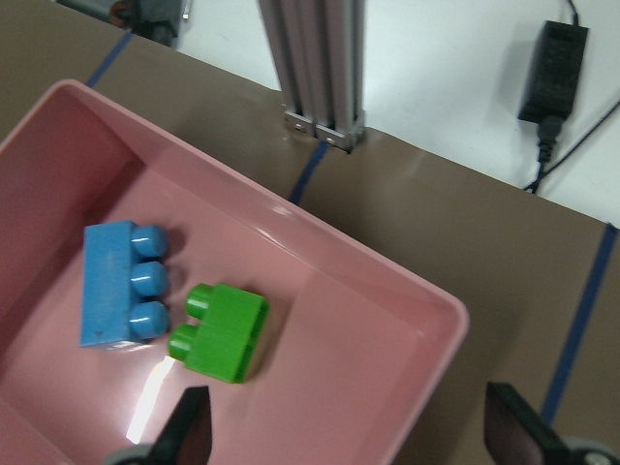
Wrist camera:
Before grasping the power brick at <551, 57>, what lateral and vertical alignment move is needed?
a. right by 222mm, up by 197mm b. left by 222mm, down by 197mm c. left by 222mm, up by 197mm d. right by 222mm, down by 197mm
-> a
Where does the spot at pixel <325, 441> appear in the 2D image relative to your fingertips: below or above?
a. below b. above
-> a
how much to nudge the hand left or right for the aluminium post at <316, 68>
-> Left by 9mm
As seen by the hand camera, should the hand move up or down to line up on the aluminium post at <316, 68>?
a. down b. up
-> b
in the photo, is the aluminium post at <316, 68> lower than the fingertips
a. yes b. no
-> b
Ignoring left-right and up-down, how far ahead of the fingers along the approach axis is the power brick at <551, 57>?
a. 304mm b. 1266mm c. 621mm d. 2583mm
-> a
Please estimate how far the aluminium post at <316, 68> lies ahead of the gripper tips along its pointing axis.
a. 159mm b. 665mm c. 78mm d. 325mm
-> a
